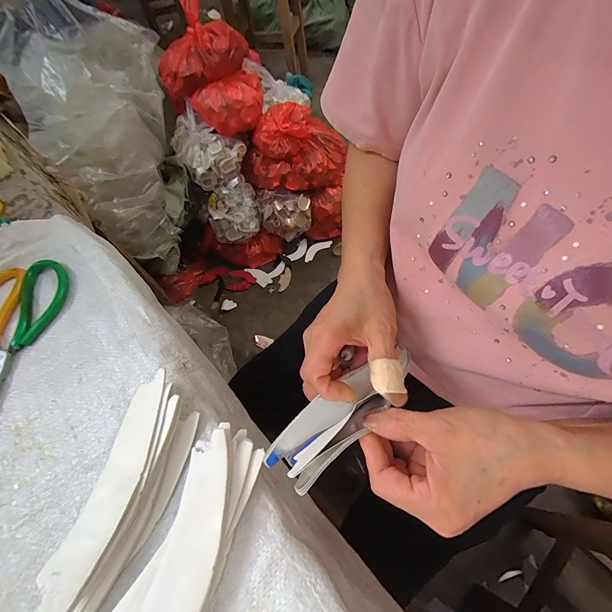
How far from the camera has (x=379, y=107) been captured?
10.18 inches

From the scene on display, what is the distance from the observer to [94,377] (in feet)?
0.945

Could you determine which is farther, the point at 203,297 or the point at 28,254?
the point at 203,297

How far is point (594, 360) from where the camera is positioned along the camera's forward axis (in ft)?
0.557

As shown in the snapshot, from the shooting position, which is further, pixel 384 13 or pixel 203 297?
pixel 203 297

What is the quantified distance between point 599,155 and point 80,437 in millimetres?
408

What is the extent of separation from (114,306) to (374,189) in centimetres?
29.2

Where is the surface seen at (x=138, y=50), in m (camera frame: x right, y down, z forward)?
(-0.501, -0.764, 0.908)

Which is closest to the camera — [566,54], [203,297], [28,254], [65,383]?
[566,54]

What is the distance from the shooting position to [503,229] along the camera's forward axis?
0.618ft

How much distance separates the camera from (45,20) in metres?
0.685

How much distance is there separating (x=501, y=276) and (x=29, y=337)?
429mm

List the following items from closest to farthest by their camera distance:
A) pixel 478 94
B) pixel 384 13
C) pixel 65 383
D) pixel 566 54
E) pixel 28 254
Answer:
pixel 566 54 < pixel 478 94 < pixel 384 13 < pixel 65 383 < pixel 28 254

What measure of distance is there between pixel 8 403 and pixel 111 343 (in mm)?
103

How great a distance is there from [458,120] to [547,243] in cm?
9.0

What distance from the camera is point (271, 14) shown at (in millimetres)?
2131

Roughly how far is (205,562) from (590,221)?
307 millimetres

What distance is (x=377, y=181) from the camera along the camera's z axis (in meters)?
0.292

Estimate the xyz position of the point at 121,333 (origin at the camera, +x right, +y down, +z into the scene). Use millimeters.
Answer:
(-187, 28, 308)

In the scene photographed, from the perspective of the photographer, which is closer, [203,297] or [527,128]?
[527,128]

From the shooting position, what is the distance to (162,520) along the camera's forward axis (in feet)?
0.763

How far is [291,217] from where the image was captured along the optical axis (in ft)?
3.539

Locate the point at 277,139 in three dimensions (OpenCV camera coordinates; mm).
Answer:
(-90, -518, 946)
